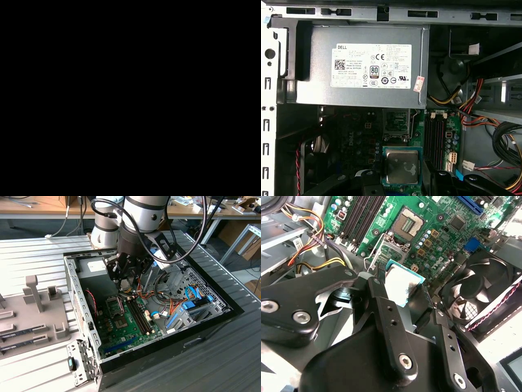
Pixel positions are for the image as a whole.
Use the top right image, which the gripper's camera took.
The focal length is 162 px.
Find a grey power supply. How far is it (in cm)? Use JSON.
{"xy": [363, 61], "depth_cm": 15.6}
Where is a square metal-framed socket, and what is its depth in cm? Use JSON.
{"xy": [396, 122], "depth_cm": 29.7}
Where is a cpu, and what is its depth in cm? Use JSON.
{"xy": [401, 166], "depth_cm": 15.2}
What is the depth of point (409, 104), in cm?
15.6
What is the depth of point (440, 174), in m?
0.111
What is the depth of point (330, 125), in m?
0.248
